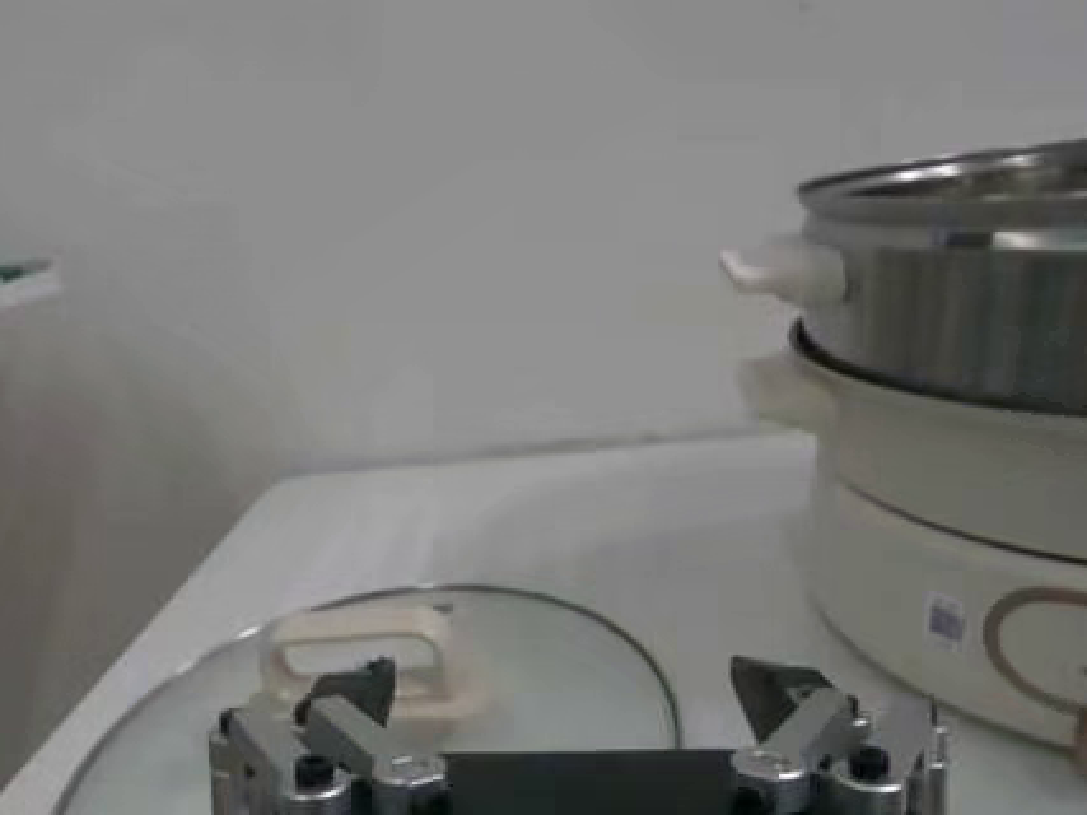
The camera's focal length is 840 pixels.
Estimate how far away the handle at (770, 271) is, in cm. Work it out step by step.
True span: about 5.2 cm
Edge pixels: (724, 271), (846, 271)
Span in pixels = 846 - 724 = 122 px
Distance from the camera = focal length * true span / span in pixels = 840 * 5.2 / 122 = 35.8 cm
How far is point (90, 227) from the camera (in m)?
0.700
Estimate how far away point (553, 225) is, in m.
0.674
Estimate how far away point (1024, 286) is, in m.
0.278
